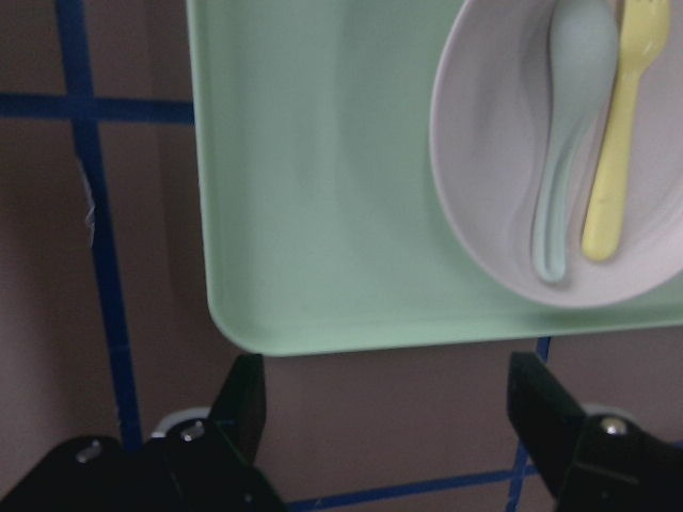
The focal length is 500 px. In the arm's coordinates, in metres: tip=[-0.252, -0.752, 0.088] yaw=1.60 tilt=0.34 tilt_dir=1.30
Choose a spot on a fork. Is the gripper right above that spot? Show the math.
Fork: pixel (619, 129)
Where the gripper would land: (321, 286)
Error right in the image ~ 0.149 m
Error up in the image ~ 0.068 m
Image right, in the arm's axes = (cos(yaw), sin(yaw)) = (cos(1.60), sin(1.60)) = (-0.029, 1.000)
Image up, in the arm's axes = (-sin(yaw), cos(yaw)) = (-1.000, -0.029)
Move = error right * image right + error up * image up = 0.149 * (-0.029, 1.000) + 0.068 * (-1.000, -0.029) = (-0.072, 0.147) m
Goal = tip + move = (-0.252, -0.752) + (-0.072, 0.147) = (-0.324, -0.605) m
Length of the move = sqrt((-0.072)**2 + 0.147**2) = 0.164 m
Lined up (within 0.02 m)? 0.164 >= 0.02, so no
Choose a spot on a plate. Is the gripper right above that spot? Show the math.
Plate: pixel (479, 160)
Where the gripper would land: (321, 286)
Error right in the image ~ 0.074 m
Error up in the image ~ 0.056 m
Image right, in the arm's axes = (cos(yaw), sin(yaw)) = (cos(1.60), sin(1.60)) = (-0.029, 1.000)
Image up, in the arm's axes = (-sin(yaw), cos(yaw)) = (-1.000, -0.029)
Move = error right * image right + error up * image up = 0.074 * (-0.029, 1.000) + 0.056 * (-1.000, -0.029) = (-0.058, 0.072) m
Goal = tip + move = (-0.252, -0.752) + (-0.058, 0.072) = (-0.310, -0.680) m
Length of the move = sqrt((-0.058)**2 + 0.072**2) = 0.092 m
Lined up (within 0.02 m)? 0.092 >= 0.02, so no
